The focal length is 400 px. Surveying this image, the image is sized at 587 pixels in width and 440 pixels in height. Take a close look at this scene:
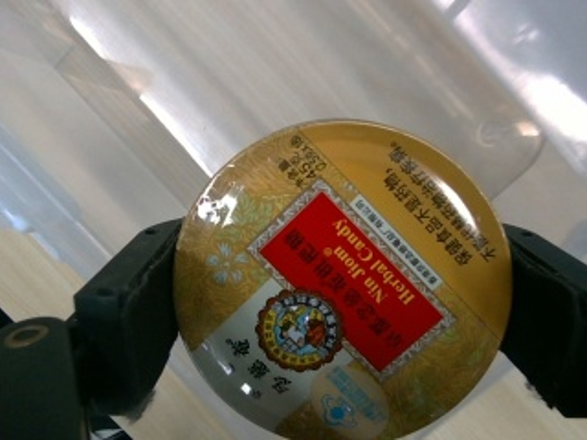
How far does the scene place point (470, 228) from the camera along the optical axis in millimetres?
77

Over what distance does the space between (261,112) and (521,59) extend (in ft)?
0.444

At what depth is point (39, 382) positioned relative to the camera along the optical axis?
53mm

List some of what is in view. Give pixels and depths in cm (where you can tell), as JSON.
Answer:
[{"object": "open clear plastic box", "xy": [213, 83]}, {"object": "candy tin", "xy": [342, 279], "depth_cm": 7.8}]

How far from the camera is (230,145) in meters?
0.213

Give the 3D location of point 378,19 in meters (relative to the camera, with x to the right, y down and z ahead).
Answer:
(0.043, -0.102, 0.201)

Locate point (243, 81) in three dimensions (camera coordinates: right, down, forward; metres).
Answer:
(-0.026, -0.072, 0.208)

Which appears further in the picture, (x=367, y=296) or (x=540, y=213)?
(x=540, y=213)

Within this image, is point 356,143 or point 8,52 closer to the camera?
point 356,143

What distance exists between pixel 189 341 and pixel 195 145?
0.150 m

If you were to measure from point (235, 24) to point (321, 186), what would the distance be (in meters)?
0.163

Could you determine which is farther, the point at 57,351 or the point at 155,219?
the point at 155,219

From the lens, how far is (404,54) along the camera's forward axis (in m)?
0.202

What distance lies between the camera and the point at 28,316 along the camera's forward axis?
23.3cm

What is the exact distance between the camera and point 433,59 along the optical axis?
0.661 ft

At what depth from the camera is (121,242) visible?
8.80 inches

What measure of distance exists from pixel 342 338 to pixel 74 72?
0.690 feet

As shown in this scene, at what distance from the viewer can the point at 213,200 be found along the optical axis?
78 millimetres
